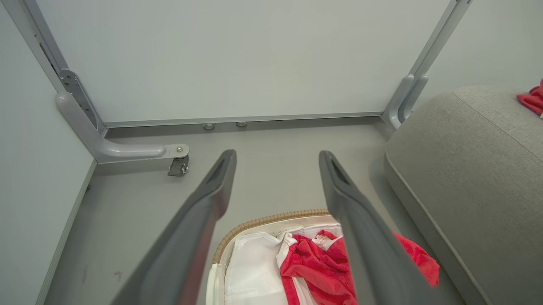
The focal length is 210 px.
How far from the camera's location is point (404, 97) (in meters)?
0.732

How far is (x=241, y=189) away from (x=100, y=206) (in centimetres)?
33.9

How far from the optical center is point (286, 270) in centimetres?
35.9

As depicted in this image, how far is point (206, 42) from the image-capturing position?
1.545ft

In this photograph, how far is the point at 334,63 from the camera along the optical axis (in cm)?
58.9

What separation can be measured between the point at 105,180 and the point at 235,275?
42.9 cm

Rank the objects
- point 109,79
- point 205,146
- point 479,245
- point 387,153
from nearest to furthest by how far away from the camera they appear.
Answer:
point 479,245 → point 109,79 → point 387,153 → point 205,146

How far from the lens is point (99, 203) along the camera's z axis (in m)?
0.480

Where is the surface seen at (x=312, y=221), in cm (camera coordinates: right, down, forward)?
(7.4, 14.1, 38.6)

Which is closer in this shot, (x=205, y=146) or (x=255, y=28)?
(x=255, y=28)

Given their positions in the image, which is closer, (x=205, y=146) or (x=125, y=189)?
(x=125, y=189)

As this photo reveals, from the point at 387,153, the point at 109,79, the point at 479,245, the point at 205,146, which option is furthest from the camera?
the point at 205,146

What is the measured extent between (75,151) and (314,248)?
19.89 inches

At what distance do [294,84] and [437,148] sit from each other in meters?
0.383

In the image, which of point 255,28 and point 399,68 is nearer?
point 255,28

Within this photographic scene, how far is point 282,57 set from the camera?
1.773 ft

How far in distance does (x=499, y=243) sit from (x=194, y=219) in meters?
0.492

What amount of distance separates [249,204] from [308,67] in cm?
40.7

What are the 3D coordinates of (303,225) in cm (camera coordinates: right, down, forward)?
(5.9, 14.9, 38.6)

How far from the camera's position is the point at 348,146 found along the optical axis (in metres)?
0.735

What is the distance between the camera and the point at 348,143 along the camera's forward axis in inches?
29.30

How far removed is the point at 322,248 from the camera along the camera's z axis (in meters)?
0.378

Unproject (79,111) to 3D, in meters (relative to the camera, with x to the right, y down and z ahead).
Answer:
(-0.377, -0.067, 0.387)
